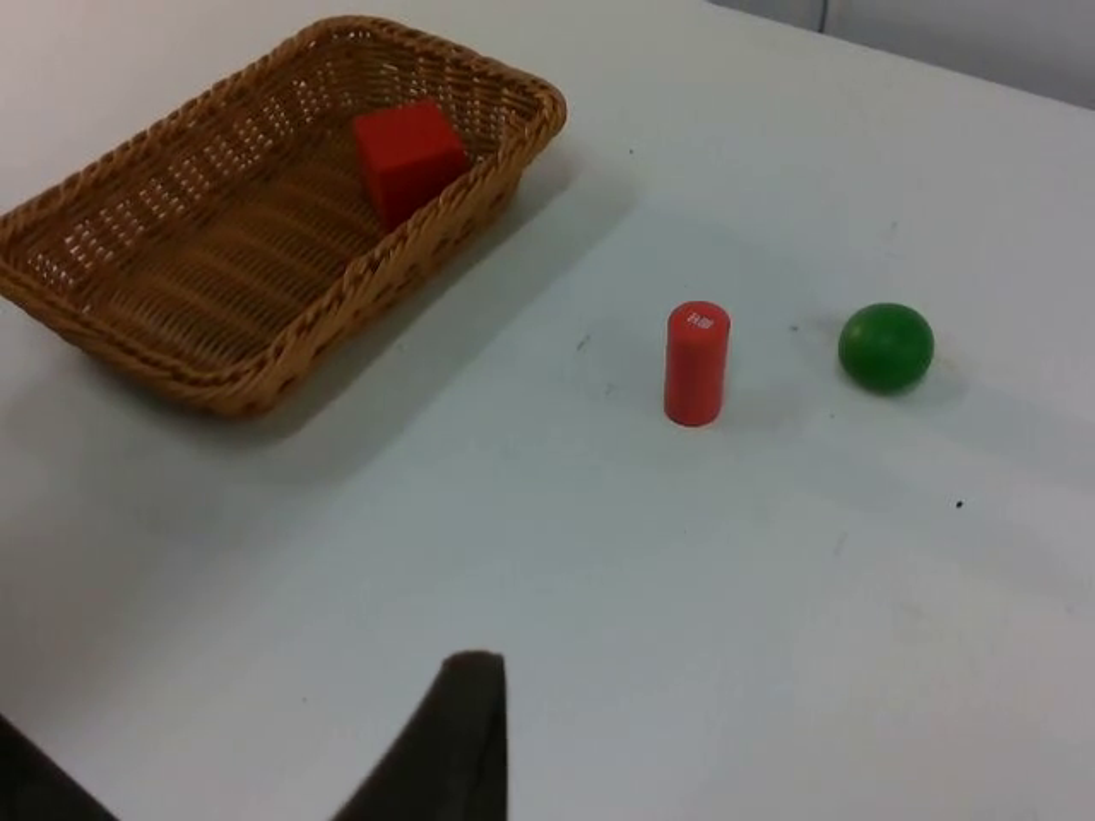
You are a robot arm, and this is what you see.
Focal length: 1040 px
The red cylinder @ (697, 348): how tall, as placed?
2.4in
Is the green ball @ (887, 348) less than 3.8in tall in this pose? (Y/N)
Y
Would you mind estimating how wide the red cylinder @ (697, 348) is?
1.1in
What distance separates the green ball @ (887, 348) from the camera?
19.9in
